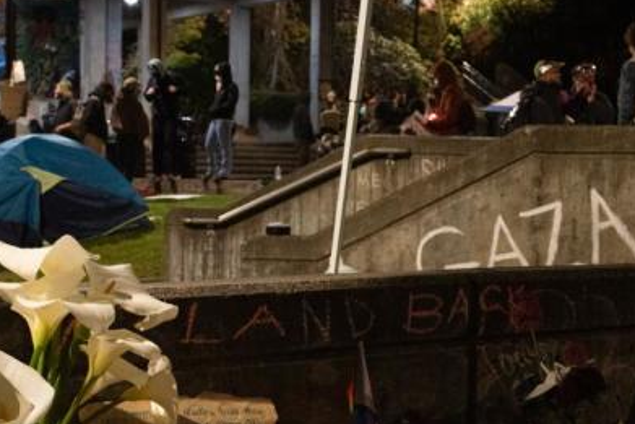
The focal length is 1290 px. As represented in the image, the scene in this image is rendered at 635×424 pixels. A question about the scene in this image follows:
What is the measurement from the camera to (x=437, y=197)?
1013cm

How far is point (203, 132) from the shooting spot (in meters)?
33.6

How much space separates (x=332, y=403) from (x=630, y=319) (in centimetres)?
181

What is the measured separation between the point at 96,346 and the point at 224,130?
17.3m

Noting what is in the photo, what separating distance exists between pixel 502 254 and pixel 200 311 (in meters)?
5.30

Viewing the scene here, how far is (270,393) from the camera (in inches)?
209

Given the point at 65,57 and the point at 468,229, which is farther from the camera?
the point at 65,57

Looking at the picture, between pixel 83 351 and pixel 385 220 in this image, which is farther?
pixel 385 220

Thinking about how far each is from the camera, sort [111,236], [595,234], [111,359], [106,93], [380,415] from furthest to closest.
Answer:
[106,93]
[111,236]
[595,234]
[380,415]
[111,359]

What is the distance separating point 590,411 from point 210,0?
31.4 m

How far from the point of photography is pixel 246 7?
119ft

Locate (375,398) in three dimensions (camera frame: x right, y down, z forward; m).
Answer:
(0.25, 0.81, 5.61)

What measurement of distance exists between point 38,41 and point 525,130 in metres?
27.0

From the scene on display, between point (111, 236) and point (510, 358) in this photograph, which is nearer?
point (510, 358)

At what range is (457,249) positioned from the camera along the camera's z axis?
1013cm

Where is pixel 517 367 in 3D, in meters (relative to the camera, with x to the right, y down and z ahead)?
(0.93, 0.73, 6.02)

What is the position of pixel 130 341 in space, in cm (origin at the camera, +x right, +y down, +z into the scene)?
(-65, 45, 449)

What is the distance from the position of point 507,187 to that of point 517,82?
14740 mm

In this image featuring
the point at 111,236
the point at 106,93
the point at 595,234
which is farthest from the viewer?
the point at 106,93

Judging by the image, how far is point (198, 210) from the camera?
41.6ft

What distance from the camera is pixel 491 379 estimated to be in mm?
5943

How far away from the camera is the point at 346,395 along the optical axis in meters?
5.52

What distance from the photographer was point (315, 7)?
1391 inches
